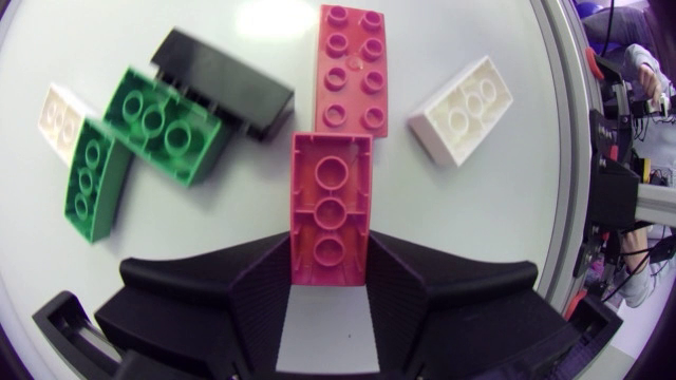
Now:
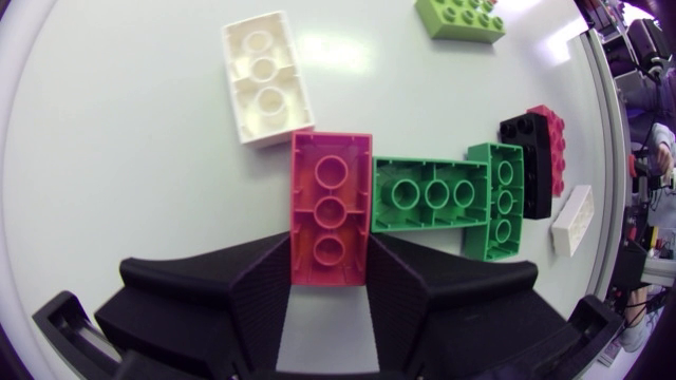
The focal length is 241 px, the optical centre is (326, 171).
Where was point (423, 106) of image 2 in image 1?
[161, 23]
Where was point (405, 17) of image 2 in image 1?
out of view
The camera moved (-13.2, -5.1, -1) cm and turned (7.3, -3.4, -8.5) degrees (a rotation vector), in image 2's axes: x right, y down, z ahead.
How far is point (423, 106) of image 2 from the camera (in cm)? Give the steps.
Match in image 1: (161, 23)
Lens distortion: too large to triangulate
Depth by eye ≈ 12.2 cm
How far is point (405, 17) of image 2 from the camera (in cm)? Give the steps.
Match in image 1: out of view, so can't triangulate
Depth by eye ≈ 12.5 cm
